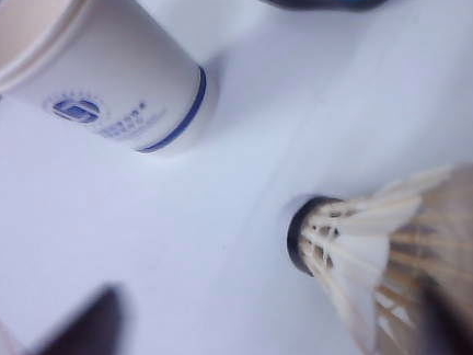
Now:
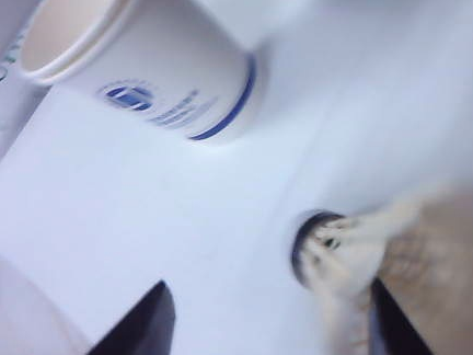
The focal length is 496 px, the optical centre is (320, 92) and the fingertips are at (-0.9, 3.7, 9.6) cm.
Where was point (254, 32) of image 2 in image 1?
[208, 46]
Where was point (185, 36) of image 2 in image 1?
[134, 50]
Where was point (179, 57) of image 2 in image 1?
[127, 70]
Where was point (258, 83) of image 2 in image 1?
[209, 96]
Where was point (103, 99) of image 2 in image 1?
[50, 111]
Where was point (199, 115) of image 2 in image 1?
[148, 128]
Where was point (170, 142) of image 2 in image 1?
[119, 154]
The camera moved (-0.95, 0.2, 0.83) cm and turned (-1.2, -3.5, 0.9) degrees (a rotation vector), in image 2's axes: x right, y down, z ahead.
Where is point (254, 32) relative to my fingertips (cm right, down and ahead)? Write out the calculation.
Match in image 1: (208, 46)
Lens distortion: small, but the shift is too small to rely on once the turn is undone
Depth by eye ≈ 29.5 cm
Right of the camera = (x - centre x) · depth / focal length = (254 - 320) · 29.5 / 496 = -3.9 cm
Down from the camera = (y - centre y) · depth / focal length = (32 - 92) · 29.5 / 496 = -3.6 cm
Offset = (right, down, depth) - fingertips = (-3.9, -3.6, 29.5) - (-0.9, 3.7, 9.6) = (-3.0, -7.3, 19.9) cm
Is that point where the fingertips would close? no
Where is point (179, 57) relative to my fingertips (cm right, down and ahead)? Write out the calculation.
Match in image 1: (127, 70)
Lens distortion: small, but the shift is too small to rely on once the turn is undone
Depth by eye ≈ 20.8 cm
Right of the camera = (x - centre x) · depth / focal length = (179 - 320) · 20.8 / 496 = -5.9 cm
Down from the camera = (y - centre y) · depth / focal length = (57 - 92) · 20.8 / 496 = -1.5 cm
Offset = (right, down, depth) - fingertips = (-5.9, -1.5, 20.8) - (-0.9, 3.7, 9.6) = (-5.0, -5.2, 11.2) cm
Is that point where the fingertips would close? no
